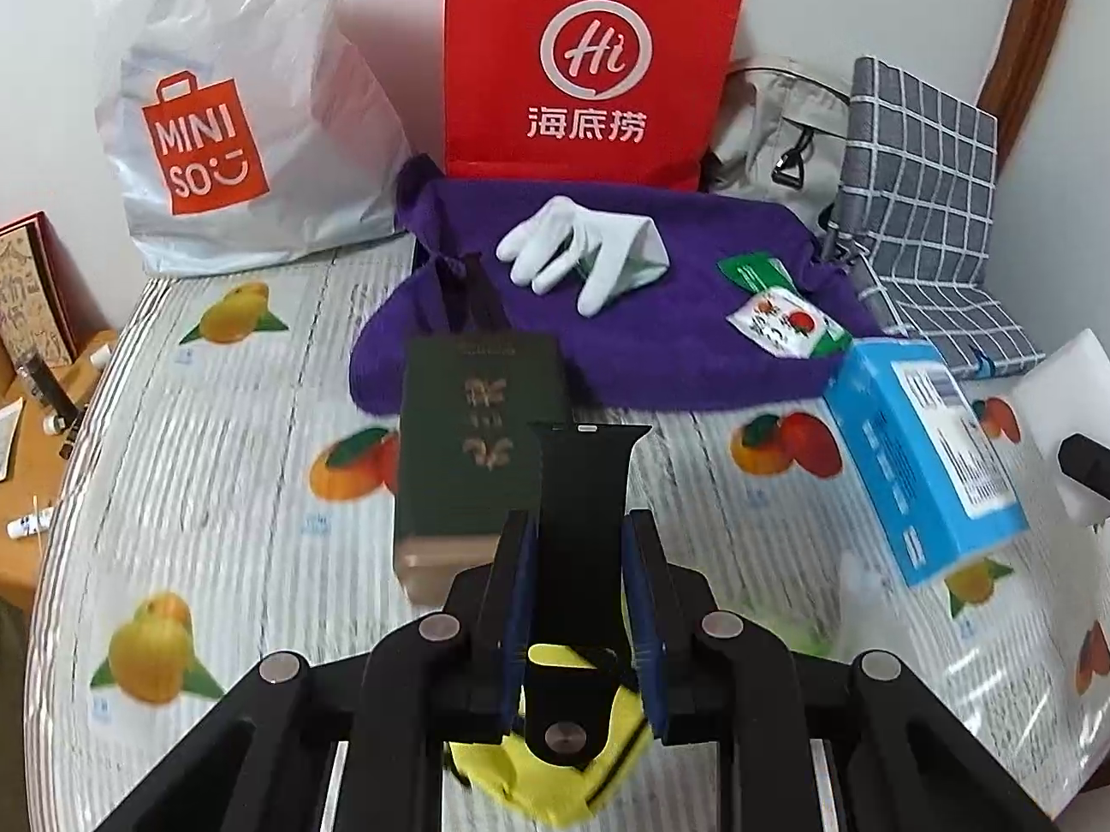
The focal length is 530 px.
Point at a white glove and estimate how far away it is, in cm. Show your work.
Position in the image: (620, 252)
Opposite edges: (520, 285), (644, 216)
Size in the image = sqrt((644 - 520)**2 + (285 - 216)**2) = 142 px
Physical size ~ 9.8 cm
Depth = focal length * physical size / size in the image = 530 * 9.8 / 142 = 36.6 cm
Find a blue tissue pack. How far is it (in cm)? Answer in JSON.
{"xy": [939, 487], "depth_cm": 24.1}
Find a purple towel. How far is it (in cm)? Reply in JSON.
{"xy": [663, 348], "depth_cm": 30.6}
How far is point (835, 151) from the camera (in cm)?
41.9
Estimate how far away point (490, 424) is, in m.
0.224
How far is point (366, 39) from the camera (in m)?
0.379
